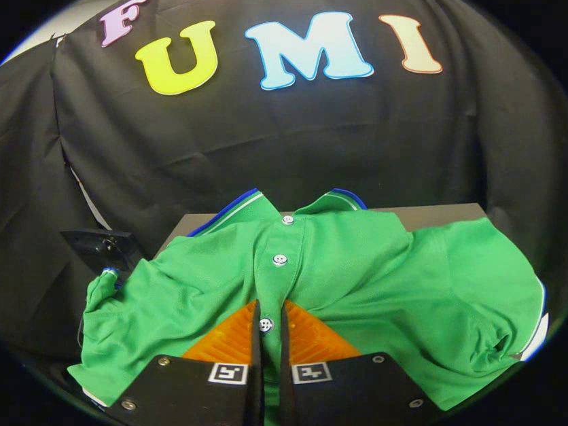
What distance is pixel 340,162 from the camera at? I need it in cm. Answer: Roughly 72.7 cm from the viewpoint.
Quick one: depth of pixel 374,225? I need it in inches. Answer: 7.1 in from the camera.
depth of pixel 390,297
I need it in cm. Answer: Maybe 13.0 cm.
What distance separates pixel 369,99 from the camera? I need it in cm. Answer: Around 57.6 cm.
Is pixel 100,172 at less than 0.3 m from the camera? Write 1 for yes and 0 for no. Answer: 0
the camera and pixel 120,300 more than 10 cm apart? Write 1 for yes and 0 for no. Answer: 1
